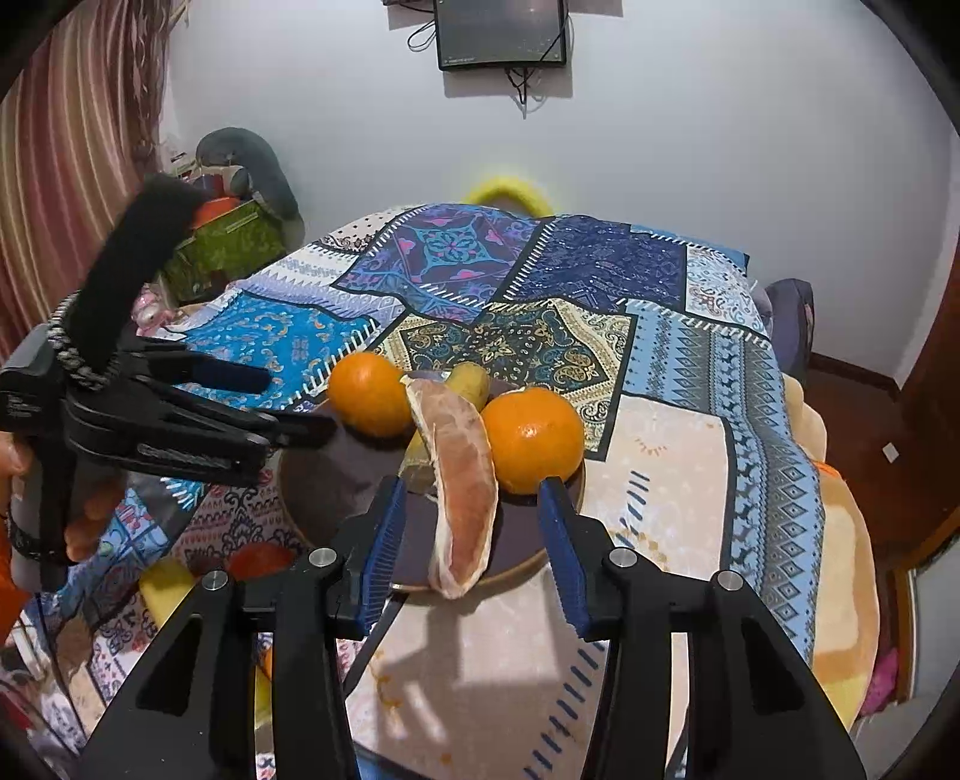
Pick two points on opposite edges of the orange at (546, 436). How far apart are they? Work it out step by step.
Real size ≈ 5.2 cm
Endpoints: (491, 450), (582, 428)
Size in the image = √((582 − 491)² + (450 − 428)²) = 94 px
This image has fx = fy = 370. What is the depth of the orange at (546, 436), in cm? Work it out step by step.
Distance from the camera = focal length × real size ÷ size in the image = 370 × 5.2 ÷ 94 = 20.5 cm
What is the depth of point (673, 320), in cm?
33.8
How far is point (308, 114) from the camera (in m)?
1.026
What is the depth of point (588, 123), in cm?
87.4
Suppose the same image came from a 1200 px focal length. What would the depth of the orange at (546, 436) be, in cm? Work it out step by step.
Distance from the camera = focal length × real size ÷ size in the image = 1200 × 5.2 ÷ 94 = 66.4 cm
